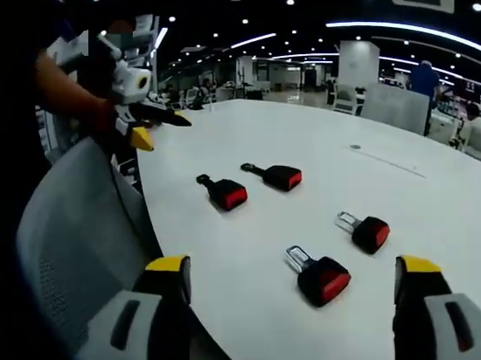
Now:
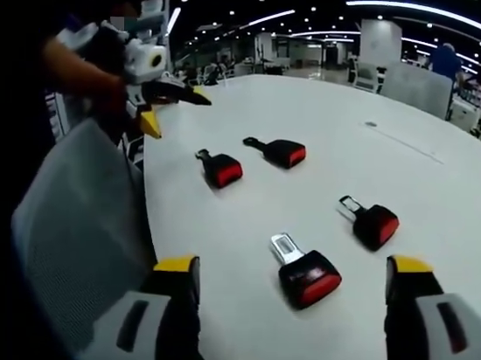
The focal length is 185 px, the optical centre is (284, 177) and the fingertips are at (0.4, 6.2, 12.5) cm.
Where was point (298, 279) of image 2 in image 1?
[316, 281]
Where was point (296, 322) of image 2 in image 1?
[318, 318]
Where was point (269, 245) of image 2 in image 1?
[284, 258]
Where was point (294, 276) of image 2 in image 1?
[312, 279]
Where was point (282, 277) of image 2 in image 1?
[301, 282]
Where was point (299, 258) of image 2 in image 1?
[312, 264]
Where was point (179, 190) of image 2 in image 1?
[187, 212]
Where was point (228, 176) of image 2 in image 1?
[235, 200]
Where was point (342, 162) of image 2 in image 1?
[333, 182]
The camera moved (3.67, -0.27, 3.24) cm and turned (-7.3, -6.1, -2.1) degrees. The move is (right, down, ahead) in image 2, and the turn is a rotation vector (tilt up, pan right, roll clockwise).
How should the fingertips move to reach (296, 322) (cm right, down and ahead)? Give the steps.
In image 1: (318, 318)
Lens distortion: too large to triangulate
Depth ≈ 13.3 cm
Right of the camera ≈ 1.2 cm
Down from the camera ≈ 13.5 cm
Offset = (right, down, depth) − fingertips = (1.2, 13.5, 13.3) − (0.4, 6.2, 12.5) = (0.8, 7.3, 0.8) cm
Would closing now pinch that exact spot? no
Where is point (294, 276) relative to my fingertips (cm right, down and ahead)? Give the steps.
In image 1: (312, 279)
Lens distortion: too large to triangulate
Depth ≈ 15.2 cm
Right of the camera ≈ 0.9 cm
Down from the camera ≈ 9.1 cm
Offset = (right, down, depth) − fingertips = (0.9, 9.1, 15.2) − (0.4, 6.2, 12.5) = (0.5, 2.9, 2.7) cm
Would closing now pinch that exact spot? no
